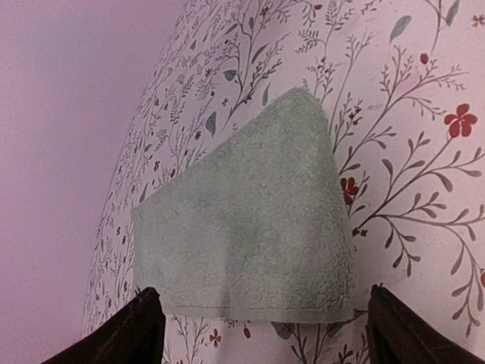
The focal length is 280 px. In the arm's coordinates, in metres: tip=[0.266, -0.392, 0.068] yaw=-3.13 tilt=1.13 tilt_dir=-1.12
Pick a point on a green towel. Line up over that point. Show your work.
Green towel: at (250, 224)
Spot straight below the gripper: (327, 303)
Gap right in the picture ≈ -0.051 m
Gap up in the picture ≈ 0.051 m
Picture right, in the arm's axes = (cos(yaw), sin(yaw)) = (cos(-3.13), sin(-3.13)) = (-1.000, -0.012)
Picture up, in the arm's axes = (-sin(yaw), cos(yaw)) = (0.012, -1.000)
Move = gap right × picture right + gap up × picture up = -0.051 × (-1.000, -0.012) + 0.051 × (0.012, -1.000) = (0.052, -0.050) m
Goal = tip + move = (0.266, -0.392) + (0.052, -0.050) = (0.318, -0.442) m
Length of the move = √(0.052² + (-0.050)²) = 0.072 m
Already lined up (within 0.02 m)? 0.072 ≥ 0.02, so no
